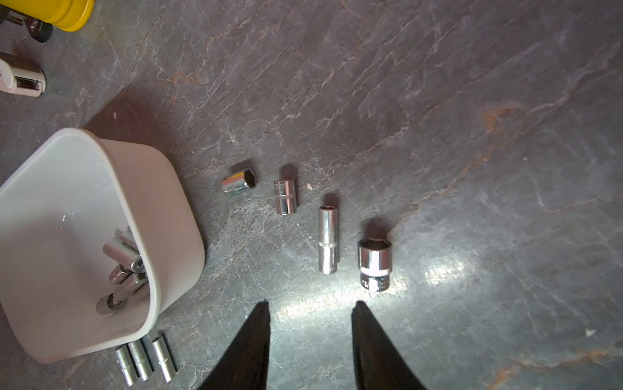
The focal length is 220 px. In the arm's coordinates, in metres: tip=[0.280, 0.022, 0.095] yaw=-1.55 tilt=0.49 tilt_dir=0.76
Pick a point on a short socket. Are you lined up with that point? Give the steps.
Short socket: pixel (375, 248)
Going straight down, the gripper lands at: (345, 247)
Gap right in the picture ≈ 0.023 m
Gap up in the picture ≈ 0.009 m
Picture right, in the arm's axes = (cos(yaw), sin(yaw)) = (cos(-1.55), sin(-1.55)) = (0.021, -1.000)
Picture up, in the arm's axes = (-sin(yaw), cos(yaw)) = (1.000, 0.021)
Move = gap right · picture right + gap up · picture up = 0.023 · (0.021, -1.000) + 0.009 · (1.000, 0.021) = (0.009, -0.023) m
Target = tip + move = (0.280, 0.022) + (0.009, -0.023) = (0.289, -0.001) m
Distance to move = √(0.009² + (-0.023)²) = 0.025 m
Lined up (within 0.02 m)? 0.025 ≥ 0.02, so no
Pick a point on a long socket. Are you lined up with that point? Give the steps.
Long socket: pixel (327, 212)
Going straight down, the gripper lands at: (345, 247)
Gap right in the picture ≈ -0.011 m
Gap up in the picture ≈ 0.029 m
Picture right, in the arm's axes = (cos(yaw), sin(yaw)) = (cos(-1.55), sin(-1.55)) = (0.021, -1.000)
Picture up, in the arm's axes = (-sin(yaw), cos(yaw)) = (1.000, 0.021)
Move = gap right · picture right + gap up · picture up = -0.011 · (0.021, -1.000) + 0.029 · (1.000, 0.021) = (0.029, 0.012) m
Target = tip + move = (0.280, 0.022) + (0.029, 0.012) = (0.309, 0.034) m
Distance to move = √(0.029² + 0.012²) = 0.031 m
Lined up (within 0.02 m)? 0.031 ≥ 0.02, so no
